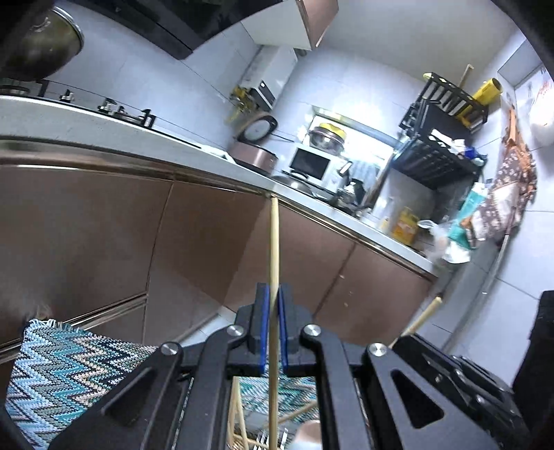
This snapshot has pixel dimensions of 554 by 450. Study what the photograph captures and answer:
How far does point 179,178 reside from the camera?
41.9 centimetres

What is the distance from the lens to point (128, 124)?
0.783 ft

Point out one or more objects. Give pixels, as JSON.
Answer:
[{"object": "zigzag rug", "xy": [62, 367]}, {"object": "wooden chopstick", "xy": [274, 249]}]

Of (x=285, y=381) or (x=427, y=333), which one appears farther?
(x=427, y=333)

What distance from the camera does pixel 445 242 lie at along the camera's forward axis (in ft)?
2.10

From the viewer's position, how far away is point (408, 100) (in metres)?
1.18

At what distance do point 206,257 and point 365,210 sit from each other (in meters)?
1.03

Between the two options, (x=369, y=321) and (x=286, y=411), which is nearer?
(x=286, y=411)

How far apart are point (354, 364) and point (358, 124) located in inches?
65.79

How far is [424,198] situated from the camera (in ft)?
3.99

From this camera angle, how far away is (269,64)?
3.431 feet

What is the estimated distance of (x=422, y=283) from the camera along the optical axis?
0.80 meters

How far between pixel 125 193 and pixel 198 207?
241mm

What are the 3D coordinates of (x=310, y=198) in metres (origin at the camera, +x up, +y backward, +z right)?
(0.152, -0.925, 0.160)

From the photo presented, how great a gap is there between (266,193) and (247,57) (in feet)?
3.20

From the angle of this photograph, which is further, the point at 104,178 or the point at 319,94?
the point at 319,94

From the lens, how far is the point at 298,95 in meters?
1.42

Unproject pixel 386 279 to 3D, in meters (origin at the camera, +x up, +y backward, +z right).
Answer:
(-0.211, -0.852, 0.507)
